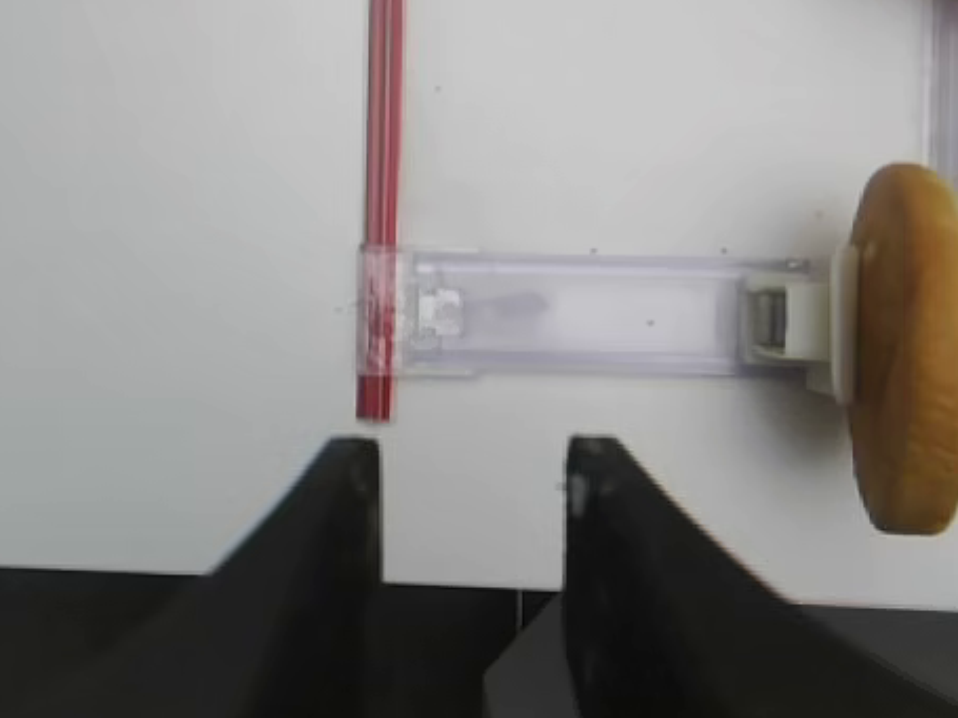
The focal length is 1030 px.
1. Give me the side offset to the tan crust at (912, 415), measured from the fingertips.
I'd say 93 millimetres right.
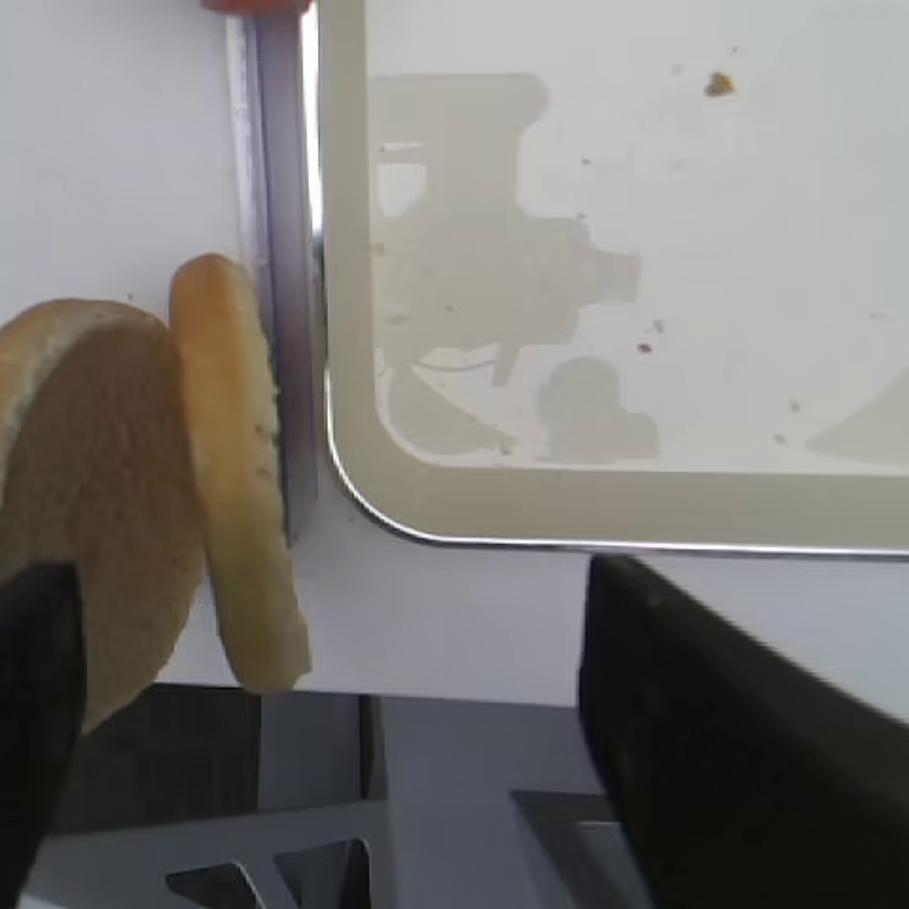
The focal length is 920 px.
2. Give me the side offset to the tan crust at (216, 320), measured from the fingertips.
I'd say 20 millimetres left.
